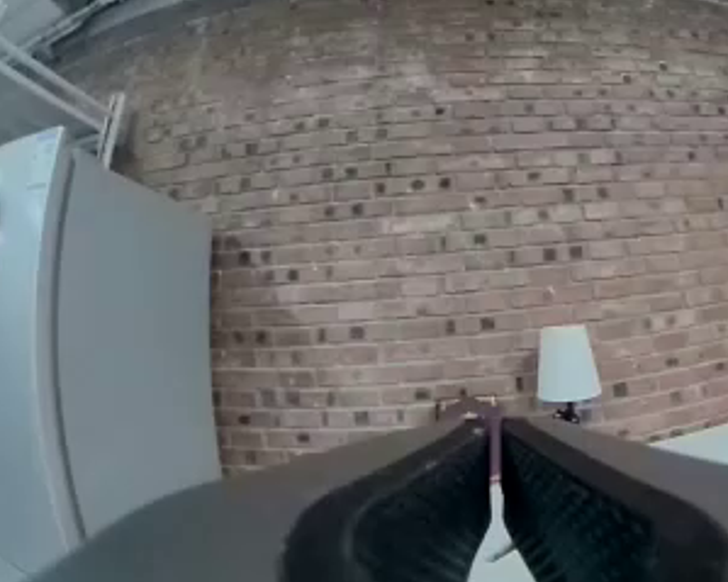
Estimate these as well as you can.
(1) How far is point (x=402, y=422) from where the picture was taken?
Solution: 101.9 centimetres
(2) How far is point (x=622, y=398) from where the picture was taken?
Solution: 85.1 centimetres
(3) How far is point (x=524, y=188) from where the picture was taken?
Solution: 94.9 centimetres
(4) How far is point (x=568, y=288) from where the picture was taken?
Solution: 90.7 centimetres
